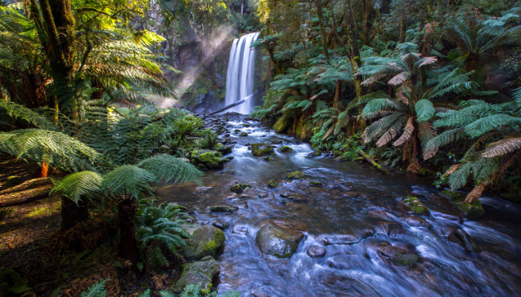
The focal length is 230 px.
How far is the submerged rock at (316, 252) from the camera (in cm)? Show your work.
Edge pixels: (306, 251), (325, 251)
Actual span ≈ 27.4 cm
Apparent span = 325 − 306 = 19 px
Distance = focal length × actual span ÷ apparent span = 230 × 27.4 ÷ 19 = 331.7 cm
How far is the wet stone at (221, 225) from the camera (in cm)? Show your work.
Edge pixels: (212, 224), (229, 226)
Actual span ≈ 27.6 cm
Apparent span = √((229 − 212)² + (226 − 224)²) = 17 px
Distance = focal length × actual span ÷ apparent span = 230 × 27.6 ÷ 17 = 373.4 cm
